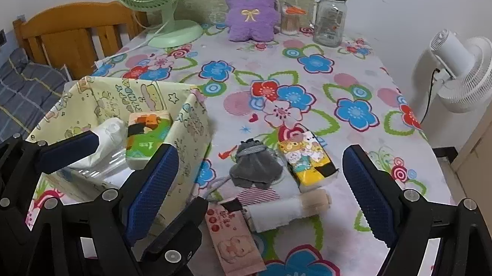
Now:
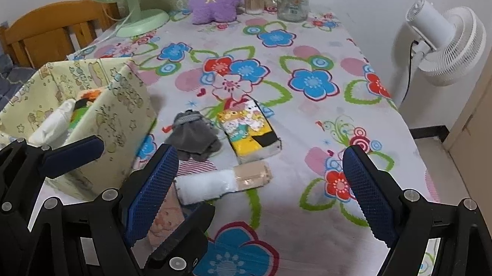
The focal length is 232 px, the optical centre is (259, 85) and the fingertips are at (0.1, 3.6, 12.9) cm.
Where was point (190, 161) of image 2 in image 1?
[252, 188]
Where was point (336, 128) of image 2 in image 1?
[380, 158]
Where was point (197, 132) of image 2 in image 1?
[264, 163]
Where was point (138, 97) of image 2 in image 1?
[201, 125]
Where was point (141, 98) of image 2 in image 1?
[202, 126]
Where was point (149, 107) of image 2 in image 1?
[207, 133]
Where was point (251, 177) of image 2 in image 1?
[316, 204]
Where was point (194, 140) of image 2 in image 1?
[262, 171]
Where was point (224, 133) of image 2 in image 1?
[285, 162]
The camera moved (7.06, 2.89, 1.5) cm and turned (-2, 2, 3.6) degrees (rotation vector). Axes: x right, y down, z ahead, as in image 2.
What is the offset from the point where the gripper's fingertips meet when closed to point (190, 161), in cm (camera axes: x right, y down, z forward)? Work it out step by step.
In image 1: (252, 188)
Lens distortion: too large to triangulate
Depth ≈ 24.9 cm
Right of the camera ≈ -8.0 cm
Down from the camera ≈ 8.8 cm
Offset = (right, down, depth) - fingertips = (-8.0, 8.8, 24.9) - (0.1, 3.6, 12.9) = (-8.1, 5.2, 12.0) cm
Between the fingers? no
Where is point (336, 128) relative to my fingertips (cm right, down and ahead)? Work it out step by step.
In image 1: (380, 158)
Lens distortion: too large to triangulate
Depth ≈ 28.6 cm
Right of the camera ≈ 10.0 cm
Down from the camera ≈ 5.6 cm
Offset = (right, down, depth) - fingertips = (10.0, 5.6, 28.6) - (0.1, 3.6, 12.9) = (9.9, 2.0, 15.7) cm
Between the fingers? no
